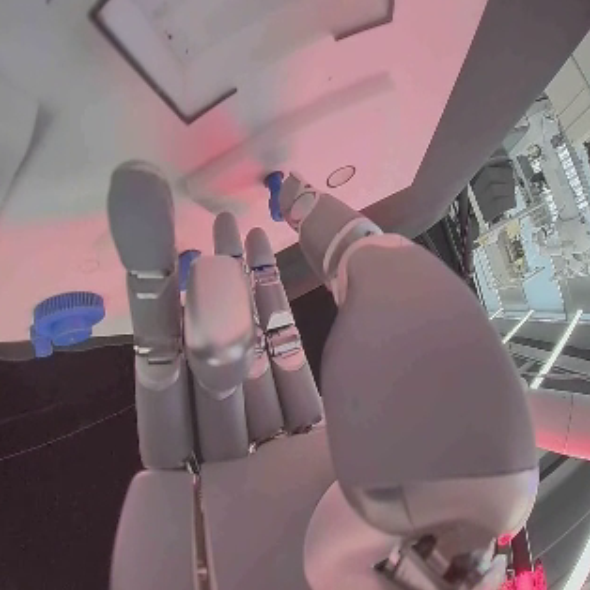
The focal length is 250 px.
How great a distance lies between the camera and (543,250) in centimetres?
226.0

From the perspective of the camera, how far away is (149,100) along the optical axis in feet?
0.223

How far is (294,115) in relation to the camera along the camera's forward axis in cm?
9.9

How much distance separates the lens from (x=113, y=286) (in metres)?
0.176

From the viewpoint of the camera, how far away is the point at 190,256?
16.6cm

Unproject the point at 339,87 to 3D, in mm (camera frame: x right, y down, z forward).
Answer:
(17, -70, 92)

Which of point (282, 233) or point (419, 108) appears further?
point (282, 233)

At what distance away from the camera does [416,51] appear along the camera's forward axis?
0.084 meters

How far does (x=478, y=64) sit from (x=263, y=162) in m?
0.134

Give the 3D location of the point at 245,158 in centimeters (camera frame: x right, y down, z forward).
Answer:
(-2.5, -5.1, 11.4)

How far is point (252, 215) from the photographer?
16.6 centimetres

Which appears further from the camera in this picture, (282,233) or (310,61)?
(282,233)

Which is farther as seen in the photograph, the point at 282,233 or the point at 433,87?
the point at 282,233

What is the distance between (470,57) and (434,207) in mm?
350

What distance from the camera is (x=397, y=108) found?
118 millimetres

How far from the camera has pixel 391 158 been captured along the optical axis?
6.79 inches

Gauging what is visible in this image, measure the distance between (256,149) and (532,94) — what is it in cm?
25.6

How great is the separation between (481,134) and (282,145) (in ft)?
0.707

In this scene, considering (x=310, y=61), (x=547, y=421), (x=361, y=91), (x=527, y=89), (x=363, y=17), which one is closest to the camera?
(x=363, y=17)

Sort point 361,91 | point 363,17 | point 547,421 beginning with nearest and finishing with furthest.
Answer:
point 363,17, point 361,91, point 547,421

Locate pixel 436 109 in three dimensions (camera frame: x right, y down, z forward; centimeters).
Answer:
(9.0, -9.8, 13.1)

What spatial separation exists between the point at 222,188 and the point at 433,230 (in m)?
0.694

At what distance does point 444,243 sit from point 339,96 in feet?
2.326
